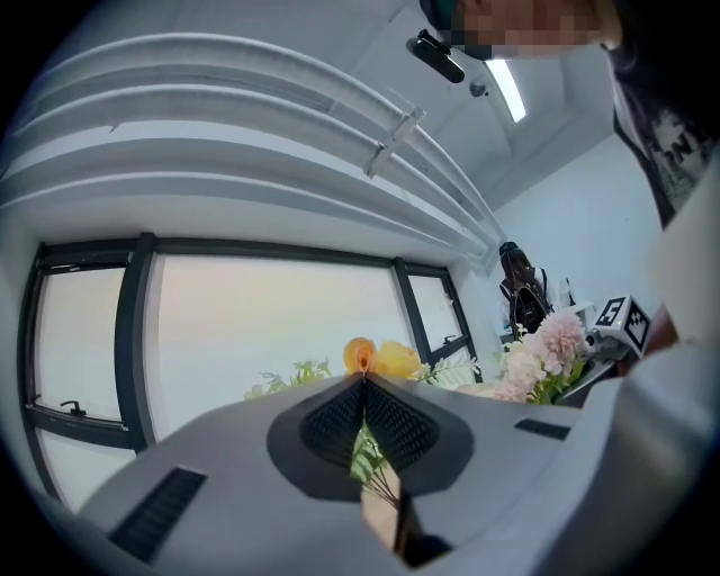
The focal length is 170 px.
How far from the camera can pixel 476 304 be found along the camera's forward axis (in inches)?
66.08

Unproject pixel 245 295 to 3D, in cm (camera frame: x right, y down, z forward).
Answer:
(-57.3, 3.2, 75.9)

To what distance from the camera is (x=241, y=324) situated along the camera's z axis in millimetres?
699

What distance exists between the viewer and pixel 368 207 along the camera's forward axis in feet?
3.421

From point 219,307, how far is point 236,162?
27.03 inches

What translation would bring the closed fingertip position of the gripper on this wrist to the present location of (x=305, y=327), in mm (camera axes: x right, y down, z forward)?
(-299, 155, 759)

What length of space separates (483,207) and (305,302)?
5.519 feet

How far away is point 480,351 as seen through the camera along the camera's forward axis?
1591 mm

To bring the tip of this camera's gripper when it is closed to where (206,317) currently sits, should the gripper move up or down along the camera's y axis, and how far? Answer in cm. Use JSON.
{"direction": "down", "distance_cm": 7.9}

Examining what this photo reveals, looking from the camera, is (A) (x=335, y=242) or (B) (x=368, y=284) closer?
(A) (x=335, y=242)

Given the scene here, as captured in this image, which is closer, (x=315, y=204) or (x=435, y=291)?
(x=315, y=204)

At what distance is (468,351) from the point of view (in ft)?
5.483

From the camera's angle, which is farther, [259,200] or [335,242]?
[335,242]

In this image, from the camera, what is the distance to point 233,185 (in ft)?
1.847

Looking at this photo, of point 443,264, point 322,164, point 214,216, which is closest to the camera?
point 214,216

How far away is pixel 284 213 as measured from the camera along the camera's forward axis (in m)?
0.696

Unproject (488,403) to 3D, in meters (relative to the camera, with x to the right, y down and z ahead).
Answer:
(0.058, 0.052, 0.057)

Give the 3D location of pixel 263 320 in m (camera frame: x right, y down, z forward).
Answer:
(-0.475, 0.154, 0.766)

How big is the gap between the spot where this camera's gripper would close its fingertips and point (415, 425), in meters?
0.052

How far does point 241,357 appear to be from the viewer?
0.646 metres

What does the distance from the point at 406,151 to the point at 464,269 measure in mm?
1601

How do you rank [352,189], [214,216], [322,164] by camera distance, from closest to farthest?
[214,216], [322,164], [352,189]

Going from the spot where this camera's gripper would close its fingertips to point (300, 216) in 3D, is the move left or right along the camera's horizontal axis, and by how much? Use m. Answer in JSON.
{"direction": "left", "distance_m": 0.289}

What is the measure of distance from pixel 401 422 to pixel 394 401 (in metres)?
0.011

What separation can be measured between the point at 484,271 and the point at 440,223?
1.432 meters

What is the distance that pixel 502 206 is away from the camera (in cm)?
206.3

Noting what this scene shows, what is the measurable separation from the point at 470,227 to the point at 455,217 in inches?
15.53
